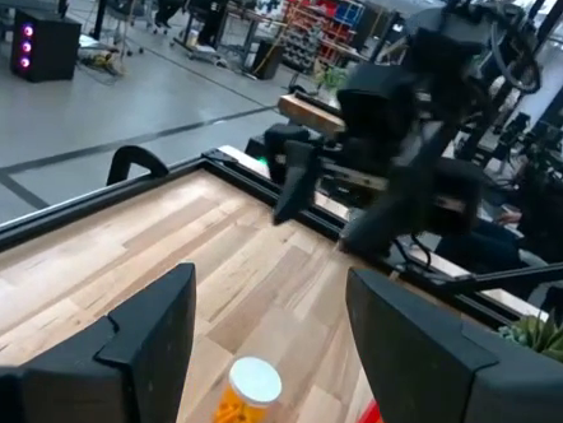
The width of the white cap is 4.5 cm.
